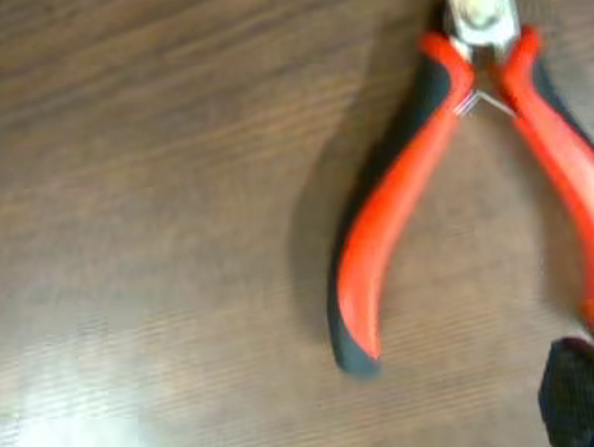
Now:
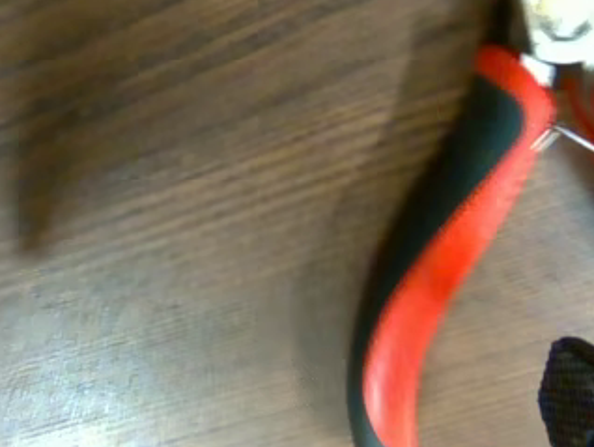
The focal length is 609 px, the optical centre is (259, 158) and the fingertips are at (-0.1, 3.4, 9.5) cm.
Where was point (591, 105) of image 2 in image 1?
[501, 76]
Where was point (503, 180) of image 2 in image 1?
[438, 129]
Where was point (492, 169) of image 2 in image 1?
[429, 120]
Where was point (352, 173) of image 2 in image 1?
[333, 127]
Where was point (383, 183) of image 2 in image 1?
[356, 136]
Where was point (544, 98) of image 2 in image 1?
[467, 69]
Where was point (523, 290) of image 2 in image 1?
[463, 225]
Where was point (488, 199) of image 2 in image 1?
[429, 144]
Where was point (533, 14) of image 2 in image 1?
[457, 8]
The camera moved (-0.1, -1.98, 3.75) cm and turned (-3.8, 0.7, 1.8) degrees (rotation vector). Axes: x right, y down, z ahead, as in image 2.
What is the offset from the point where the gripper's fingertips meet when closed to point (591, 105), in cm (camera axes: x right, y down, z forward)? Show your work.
In image 1: (501, 76)
Lens distortion: small
Corrected for the turn = (501, 76) rotated by (3.8, -0.7, -1.8) degrees = (492, 27)
Shift in x = 492 - 591 = -99 px
Pixels from centre = 492 - 259 = 233 px
Depth = (focal length × move right - pixels from centre × move ahead) / shift = (609 × (-0.1) - 233 × 3.75) / (-99) = (-60.9 - 873.75) / (-99) = -934.65 / (-99) = 9.4 cm
Right of the camera = (x - centre x) × depth / focal length = (591 - 259) × 9.4 / 609 = 5.1 cm
Down from the camera = (y - centre y) × depth / focal length = (105 - 158) × 9.4 / 609 = -0.8 cm
From the fingertips = (right, down, depth) - fingertips = (5.1, -0.8, 9.4) - (-0.1, 3.4, 9.5) = (5.2, -4.2, -0.1) cm
Between the fingers? no
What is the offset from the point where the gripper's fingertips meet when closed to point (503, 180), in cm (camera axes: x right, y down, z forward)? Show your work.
In image 1: (438, 129)
Lens distortion: small
Corrected for the turn = (438, 129) rotated by (3.8, -0.7, -1.8) degrees = (429, 83)
Shift in y = 83 - 180 = -97 px
Pixels from centre = 83 - 158 = -75 px
Depth = (focal length × move down - pixels from centre × move ahead) / shift = (609 × (-1.98) - (-75) × 3.75) / (-97) = (-1205.82 - (-281.25)) / (-97) = -924.57 / (-97) = 9.5 cm
Right of the camera = (x - centre x) × depth / focal length = (503 - 259) × 9.5 / 609 = 3.8 cm
Down from the camera = (y - centre y) × depth / focal length = (180 - 158) × 9.5 / 609 = 0.3 cm
From the fingertips = (right, down, depth) - fingertips = (3.8, 0.3, 9.5) - (-0.1, 3.4, 9.5) = (3.9, -3.1, 0.0) cm
Between the fingers? no
